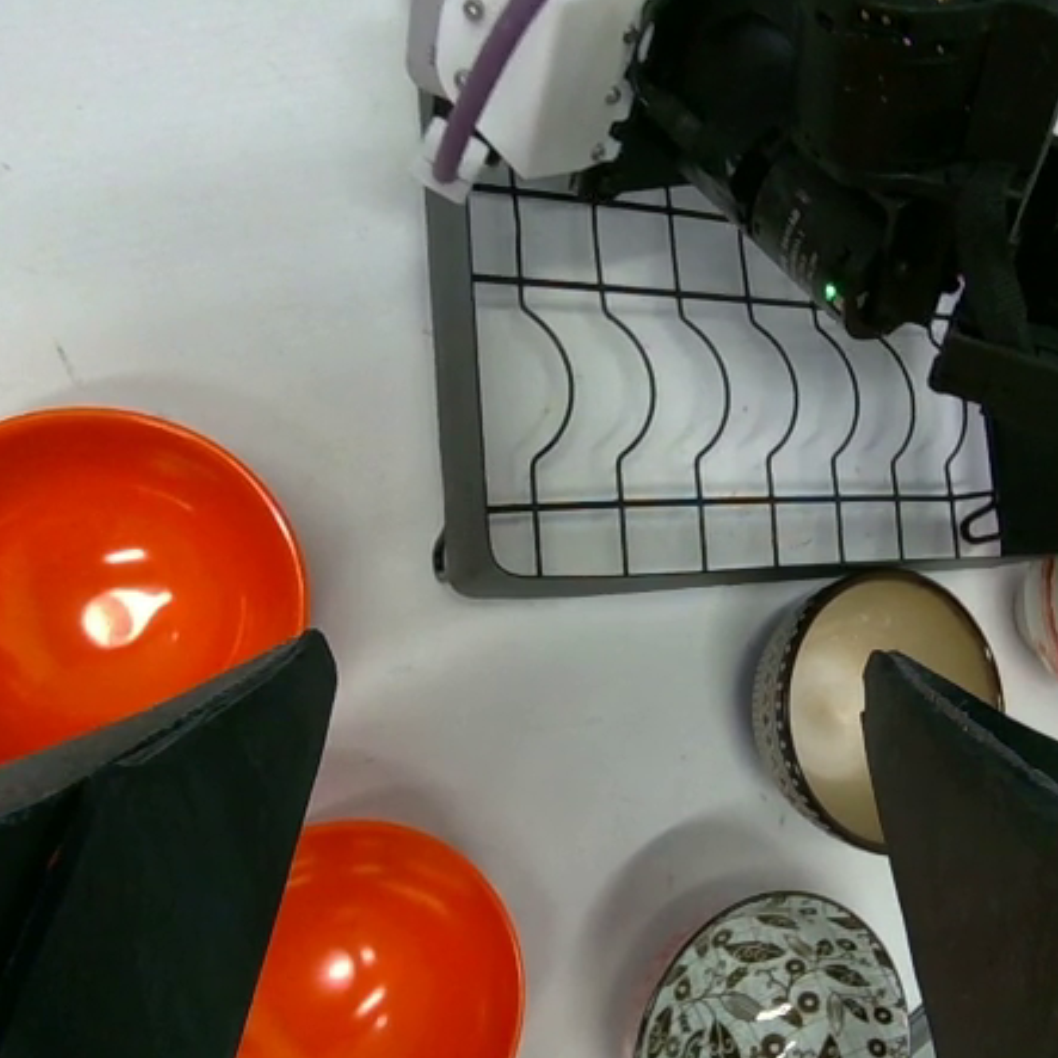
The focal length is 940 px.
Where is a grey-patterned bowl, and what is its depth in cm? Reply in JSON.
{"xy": [774, 1016], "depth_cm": 37.7}
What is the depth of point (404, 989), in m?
0.306
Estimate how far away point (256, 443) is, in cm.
33.3
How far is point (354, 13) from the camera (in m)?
0.371
